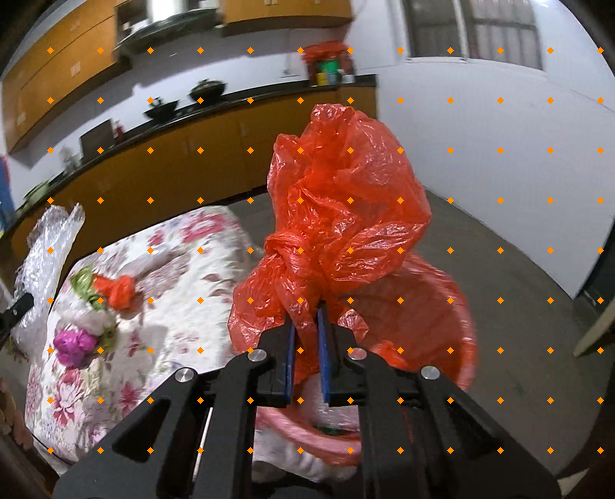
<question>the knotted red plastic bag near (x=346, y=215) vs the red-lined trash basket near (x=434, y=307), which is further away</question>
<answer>The red-lined trash basket, it's more distant.</answer>
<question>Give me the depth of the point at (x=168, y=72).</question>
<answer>Close to 139.5 centimeters.</answer>
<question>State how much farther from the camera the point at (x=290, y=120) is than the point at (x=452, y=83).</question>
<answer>Around 63.4 centimeters, I think.</answer>
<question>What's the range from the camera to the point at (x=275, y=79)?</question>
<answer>It's 180.9 centimeters away.</answer>
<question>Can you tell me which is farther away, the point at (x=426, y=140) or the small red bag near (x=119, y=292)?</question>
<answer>That would be the point at (x=426, y=140).</answer>
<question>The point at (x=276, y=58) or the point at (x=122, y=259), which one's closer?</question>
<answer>The point at (x=122, y=259) is nearer.</answer>
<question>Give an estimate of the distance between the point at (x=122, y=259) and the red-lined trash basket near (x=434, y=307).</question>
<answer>They're about 65.2 centimeters apart.</answer>
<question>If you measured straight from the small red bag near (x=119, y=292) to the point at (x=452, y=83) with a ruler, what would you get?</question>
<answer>Close to 173.8 centimeters.</answer>
